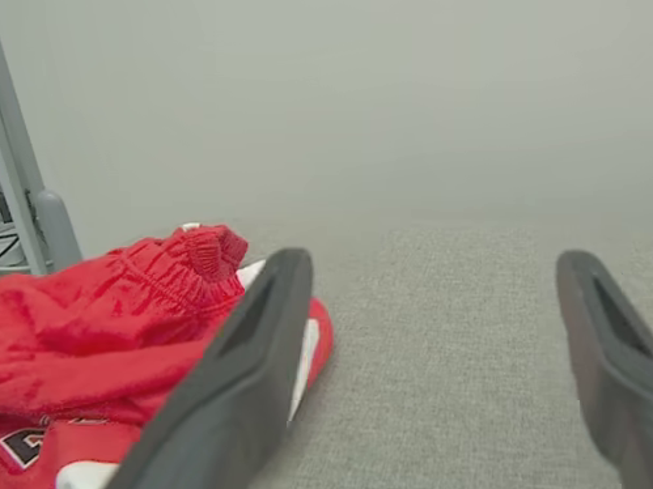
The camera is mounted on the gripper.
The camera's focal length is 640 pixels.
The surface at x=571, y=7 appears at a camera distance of 62.9 cm.
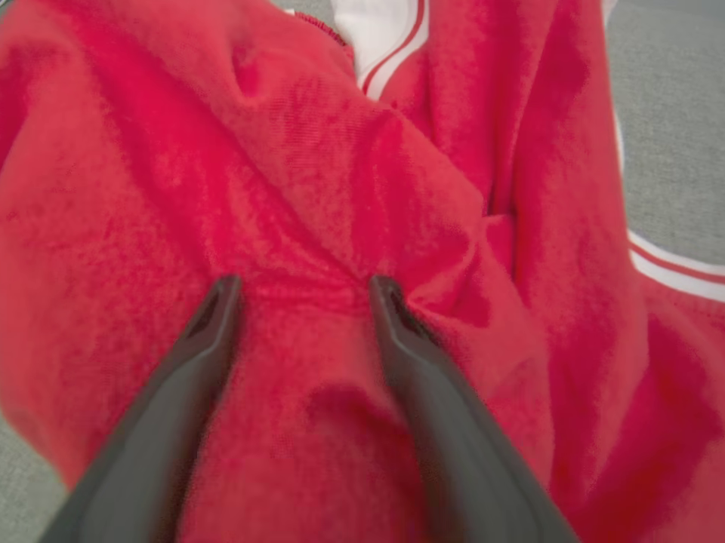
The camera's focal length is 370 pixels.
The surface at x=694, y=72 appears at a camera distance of 19.3 cm.
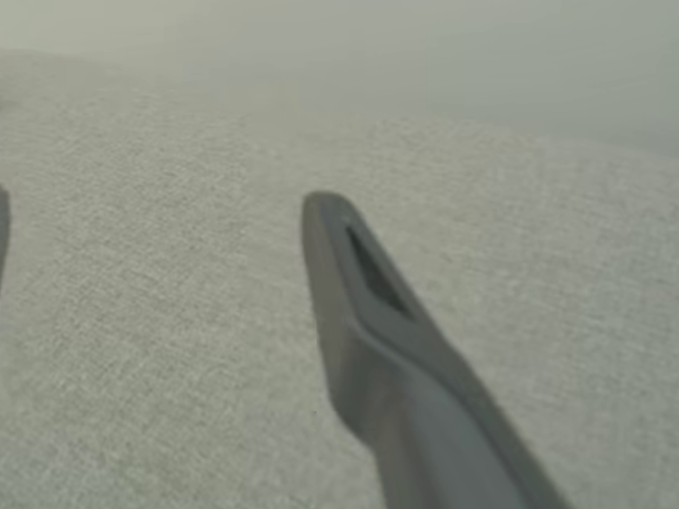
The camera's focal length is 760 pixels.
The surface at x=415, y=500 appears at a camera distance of 7.6 cm.
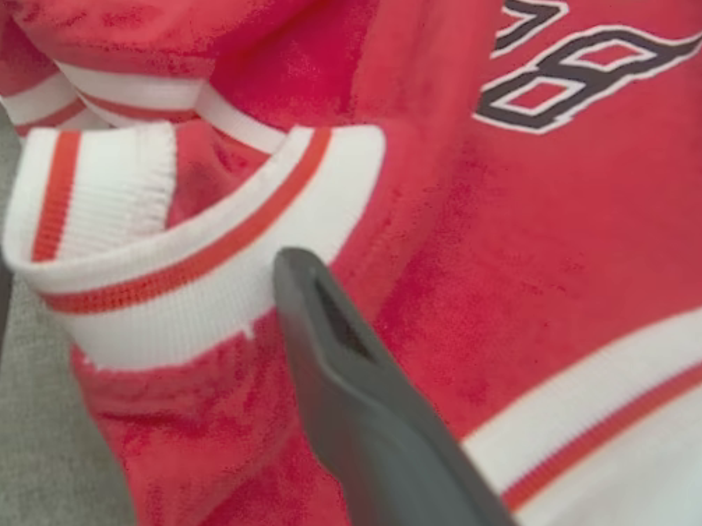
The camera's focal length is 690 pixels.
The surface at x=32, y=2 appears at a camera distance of 12.8 cm.
